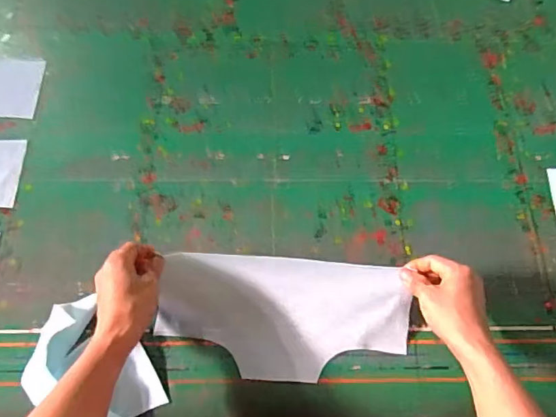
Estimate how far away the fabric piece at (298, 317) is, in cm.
60.8
